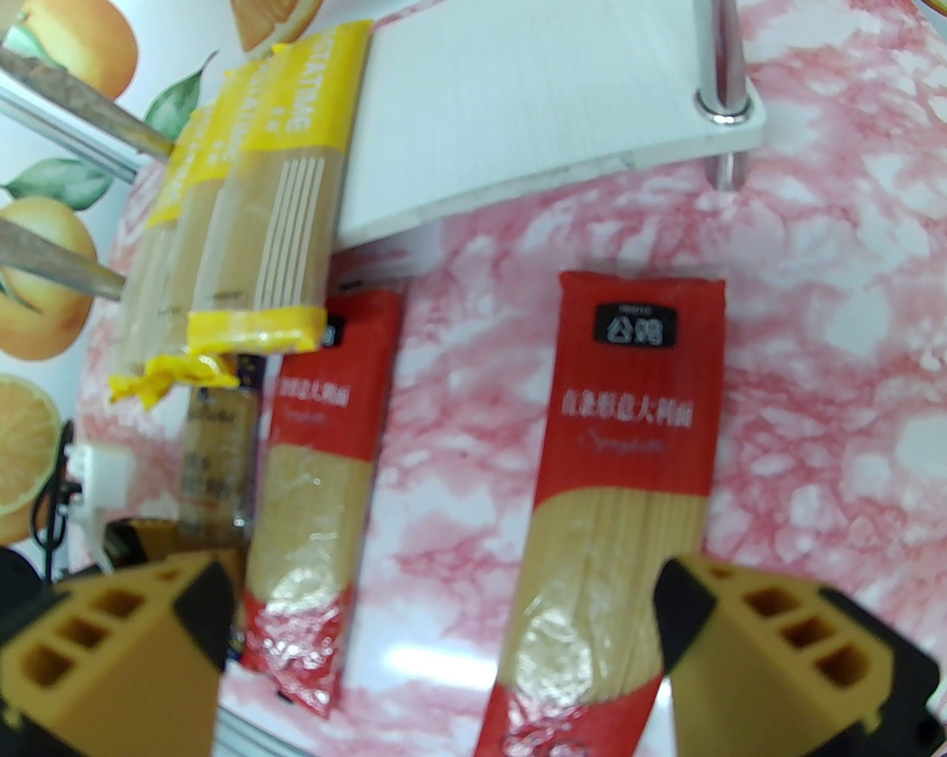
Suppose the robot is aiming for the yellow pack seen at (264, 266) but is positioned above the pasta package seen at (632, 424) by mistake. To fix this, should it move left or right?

left

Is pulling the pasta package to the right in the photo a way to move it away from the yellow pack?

yes

